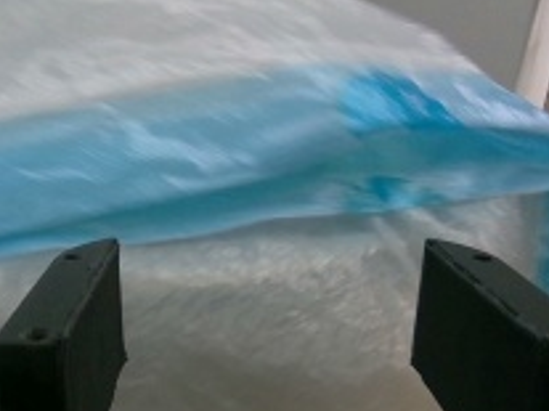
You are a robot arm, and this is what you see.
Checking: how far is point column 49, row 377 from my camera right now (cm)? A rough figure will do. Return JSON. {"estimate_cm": 7}
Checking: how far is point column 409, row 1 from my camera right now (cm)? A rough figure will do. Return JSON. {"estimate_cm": 179}
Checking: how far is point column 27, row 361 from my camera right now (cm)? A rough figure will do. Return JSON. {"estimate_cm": 7}
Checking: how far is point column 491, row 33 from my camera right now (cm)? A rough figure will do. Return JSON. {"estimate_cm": 171}
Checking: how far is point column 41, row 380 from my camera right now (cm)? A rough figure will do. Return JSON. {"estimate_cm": 7}
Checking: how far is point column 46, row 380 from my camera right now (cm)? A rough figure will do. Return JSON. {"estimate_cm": 7}
